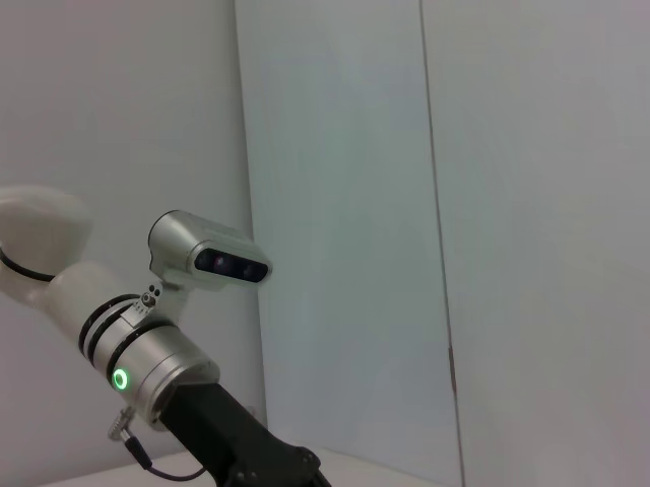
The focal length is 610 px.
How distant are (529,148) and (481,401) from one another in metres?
0.259

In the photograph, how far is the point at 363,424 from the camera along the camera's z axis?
2.713ft

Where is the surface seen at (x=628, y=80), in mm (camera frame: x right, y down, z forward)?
(231, -128, 484)

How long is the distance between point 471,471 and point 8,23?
0.798m

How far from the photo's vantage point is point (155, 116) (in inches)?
36.79

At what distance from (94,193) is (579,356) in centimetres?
67.0

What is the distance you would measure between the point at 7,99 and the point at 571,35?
690 millimetres

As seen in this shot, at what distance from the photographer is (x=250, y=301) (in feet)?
3.362

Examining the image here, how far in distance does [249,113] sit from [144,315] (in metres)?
0.602

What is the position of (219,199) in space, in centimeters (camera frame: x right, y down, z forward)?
(-18.2, -7.5, 99.7)

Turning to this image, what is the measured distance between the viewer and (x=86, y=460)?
0.861 m

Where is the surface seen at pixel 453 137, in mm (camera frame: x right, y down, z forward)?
(124, -110, 627)

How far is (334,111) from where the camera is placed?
2.653 feet

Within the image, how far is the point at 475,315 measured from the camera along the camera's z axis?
623 mm

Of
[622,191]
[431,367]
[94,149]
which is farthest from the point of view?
[94,149]

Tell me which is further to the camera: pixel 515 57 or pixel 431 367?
pixel 431 367

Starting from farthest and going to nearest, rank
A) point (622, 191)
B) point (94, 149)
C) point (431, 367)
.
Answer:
point (94, 149) → point (431, 367) → point (622, 191)

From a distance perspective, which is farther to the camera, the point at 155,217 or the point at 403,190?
the point at 155,217

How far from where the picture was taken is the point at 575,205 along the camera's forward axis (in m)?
0.522

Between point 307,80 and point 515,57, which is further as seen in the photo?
point 307,80

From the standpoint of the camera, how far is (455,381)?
2.174 ft

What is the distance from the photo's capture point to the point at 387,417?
78.5 centimetres

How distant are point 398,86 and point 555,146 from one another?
0.233m
